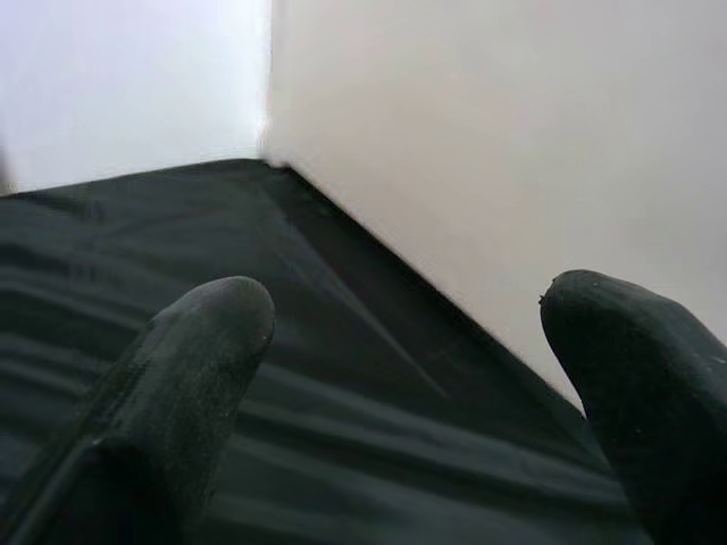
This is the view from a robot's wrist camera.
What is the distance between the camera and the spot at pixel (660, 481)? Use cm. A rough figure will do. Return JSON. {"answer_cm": 7}
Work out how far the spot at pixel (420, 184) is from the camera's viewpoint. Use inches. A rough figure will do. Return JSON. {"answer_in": 14}
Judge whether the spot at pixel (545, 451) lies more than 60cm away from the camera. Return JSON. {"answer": false}
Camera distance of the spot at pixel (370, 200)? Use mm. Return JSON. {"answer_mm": 409}
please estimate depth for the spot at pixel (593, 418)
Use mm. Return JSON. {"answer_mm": 83}
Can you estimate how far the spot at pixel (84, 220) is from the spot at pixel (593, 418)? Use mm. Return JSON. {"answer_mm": 422}
